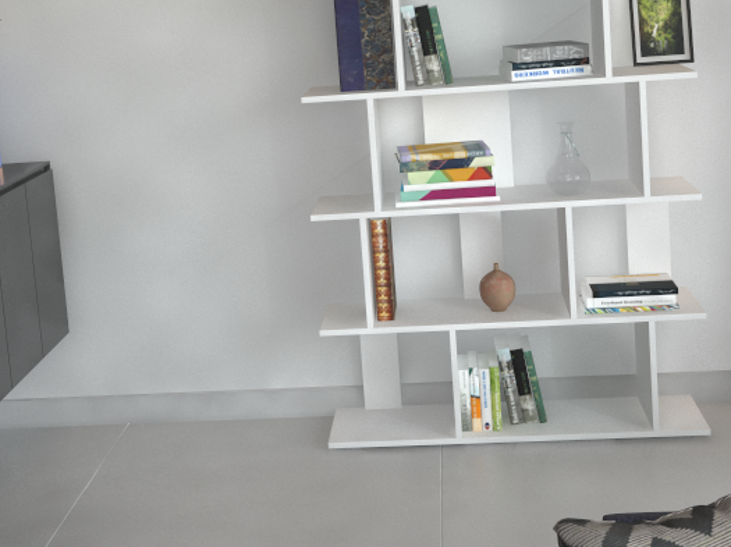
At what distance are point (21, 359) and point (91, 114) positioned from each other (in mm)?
837

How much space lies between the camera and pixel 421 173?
3691 mm

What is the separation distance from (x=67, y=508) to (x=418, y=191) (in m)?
1.37

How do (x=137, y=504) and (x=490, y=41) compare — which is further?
(x=490, y=41)

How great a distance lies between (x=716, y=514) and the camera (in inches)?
71.8

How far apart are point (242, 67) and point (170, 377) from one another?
3.54 feet

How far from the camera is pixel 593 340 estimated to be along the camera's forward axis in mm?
4069

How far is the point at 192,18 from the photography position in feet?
12.7

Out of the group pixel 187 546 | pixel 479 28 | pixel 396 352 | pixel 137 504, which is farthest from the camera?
pixel 396 352

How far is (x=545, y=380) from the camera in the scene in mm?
4105

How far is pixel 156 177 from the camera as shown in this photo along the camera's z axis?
4.02 metres

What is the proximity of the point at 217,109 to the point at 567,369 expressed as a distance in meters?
1.42

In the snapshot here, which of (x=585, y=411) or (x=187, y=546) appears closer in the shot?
(x=187, y=546)

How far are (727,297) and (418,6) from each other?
1362 millimetres

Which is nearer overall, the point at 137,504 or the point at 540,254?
the point at 137,504

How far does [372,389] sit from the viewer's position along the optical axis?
412 cm

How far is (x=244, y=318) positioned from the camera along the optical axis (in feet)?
13.5

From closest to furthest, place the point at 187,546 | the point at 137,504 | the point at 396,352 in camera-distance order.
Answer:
the point at 187,546, the point at 137,504, the point at 396,352

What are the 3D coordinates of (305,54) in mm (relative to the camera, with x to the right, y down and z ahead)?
(-191, -699, 3890)

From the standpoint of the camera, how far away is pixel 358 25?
11.9ft

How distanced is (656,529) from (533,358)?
7.62ft

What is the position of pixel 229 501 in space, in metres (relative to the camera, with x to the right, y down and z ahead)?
(-0.39, 0.64, 3.58)

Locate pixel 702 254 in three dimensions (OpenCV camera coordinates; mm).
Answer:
(1072, -66, 3979)
